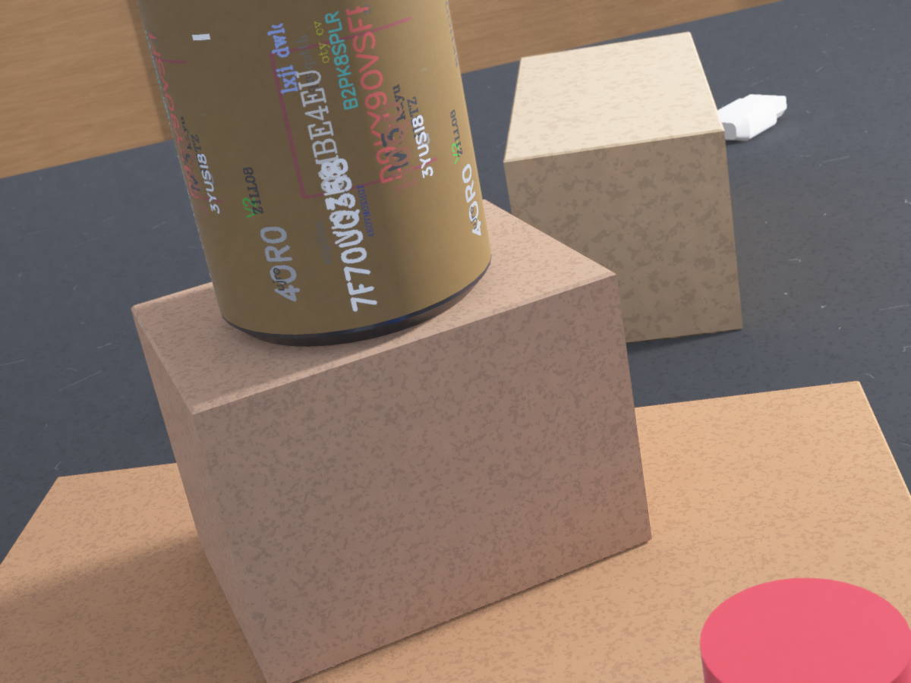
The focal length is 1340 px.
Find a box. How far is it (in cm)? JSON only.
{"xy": [631, 178], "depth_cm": 51.9}
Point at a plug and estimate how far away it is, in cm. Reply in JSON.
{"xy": [751, 116], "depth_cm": 75.8}
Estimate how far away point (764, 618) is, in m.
0.201
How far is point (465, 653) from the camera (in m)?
0.310
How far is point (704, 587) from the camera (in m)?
0.317
